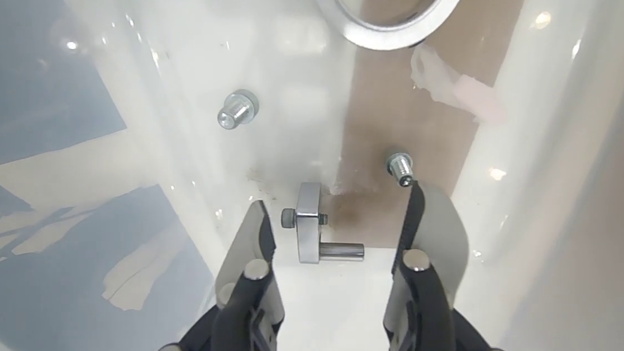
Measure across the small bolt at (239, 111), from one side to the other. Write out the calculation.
Real size ≈ 1.3 cm
Opposite edges: (224, 103), (253, 118)
Size in the image = √((253 − 224)² + (118 − 103)²) = 33 px
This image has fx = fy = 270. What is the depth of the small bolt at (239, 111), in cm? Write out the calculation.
Depth = focal length × real size ÷ size in the image = 270 × 1.3 ÷ 33 = 10.6 cm
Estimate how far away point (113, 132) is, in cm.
11.4
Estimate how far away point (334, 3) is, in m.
0.088
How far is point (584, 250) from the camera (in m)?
0.149
